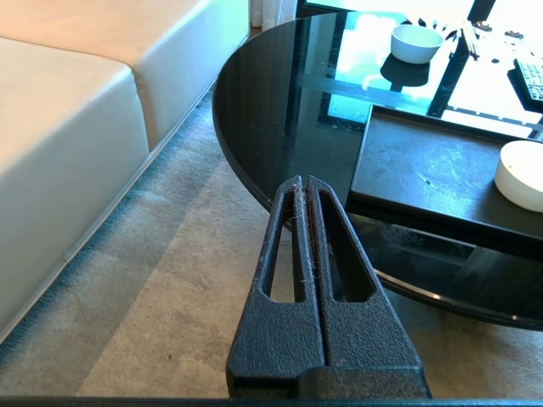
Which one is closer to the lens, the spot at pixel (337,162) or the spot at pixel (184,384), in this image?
The spot at pixel (337,162)
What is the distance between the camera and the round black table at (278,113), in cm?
~66.6 centimetres
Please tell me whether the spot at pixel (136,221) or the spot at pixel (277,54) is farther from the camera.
The spot at pixel (136,221)
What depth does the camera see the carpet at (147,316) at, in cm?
~85.2 centimetres
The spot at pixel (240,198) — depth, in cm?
~113.2 centimetres
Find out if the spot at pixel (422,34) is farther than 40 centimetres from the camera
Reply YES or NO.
YES
